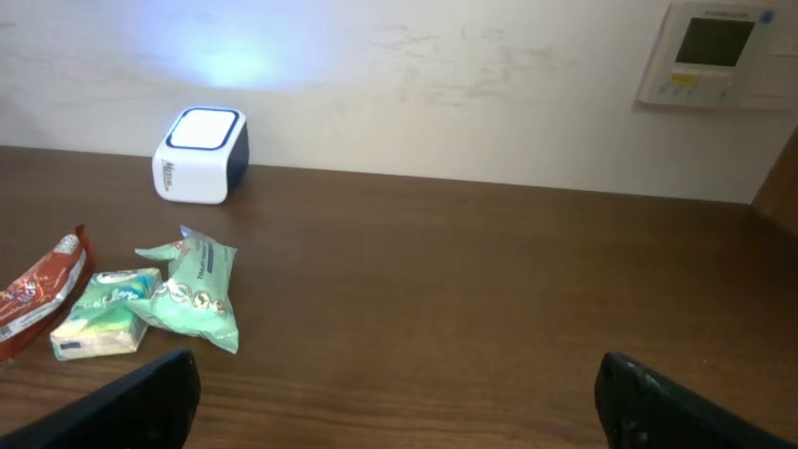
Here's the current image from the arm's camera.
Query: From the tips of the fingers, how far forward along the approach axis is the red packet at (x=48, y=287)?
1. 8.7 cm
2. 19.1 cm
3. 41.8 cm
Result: 2
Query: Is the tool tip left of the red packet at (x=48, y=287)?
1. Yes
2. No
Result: 2
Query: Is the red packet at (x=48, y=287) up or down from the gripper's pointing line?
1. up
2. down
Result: 2
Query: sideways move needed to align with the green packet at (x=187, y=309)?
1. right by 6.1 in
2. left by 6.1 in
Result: 2
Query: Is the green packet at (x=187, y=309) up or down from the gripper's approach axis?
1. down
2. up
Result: 1
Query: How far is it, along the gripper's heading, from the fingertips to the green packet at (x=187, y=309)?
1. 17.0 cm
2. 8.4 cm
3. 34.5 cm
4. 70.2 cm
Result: 1
